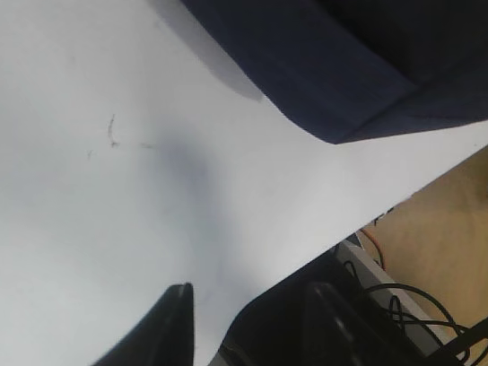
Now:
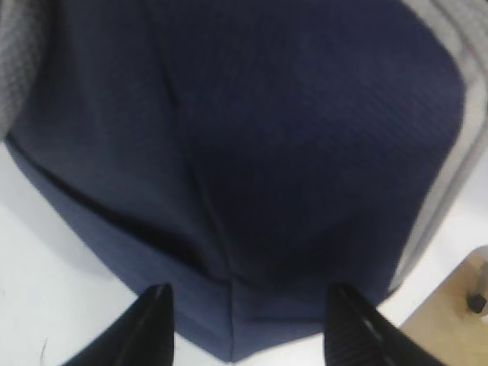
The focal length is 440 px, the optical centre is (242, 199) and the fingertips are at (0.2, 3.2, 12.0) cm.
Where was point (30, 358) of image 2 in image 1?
[99, 126]
